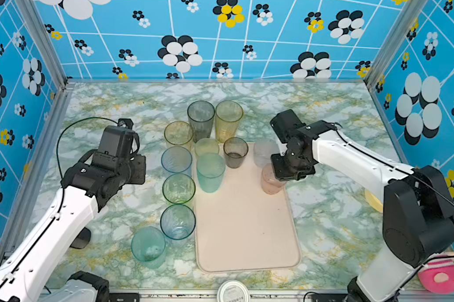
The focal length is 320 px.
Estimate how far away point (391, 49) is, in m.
1.110
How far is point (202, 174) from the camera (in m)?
0.860
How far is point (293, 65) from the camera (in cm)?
123.0
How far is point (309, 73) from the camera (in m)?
1.256
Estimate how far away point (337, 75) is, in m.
1.258
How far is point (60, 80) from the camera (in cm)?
123.9
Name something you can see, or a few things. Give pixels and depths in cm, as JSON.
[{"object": "teal glass", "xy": [211, 171], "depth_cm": 87.0}, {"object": "blue glass", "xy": [177, 224], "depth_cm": 85.8}, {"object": "small grey glass", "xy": [235, 148], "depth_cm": 99.6}, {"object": "teal glass lowest", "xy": [149, 246], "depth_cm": 84.4}, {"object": "blue short glass", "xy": [175, 159], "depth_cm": 93.3}, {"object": "white round lid", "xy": [234, 300], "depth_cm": 71.3}]
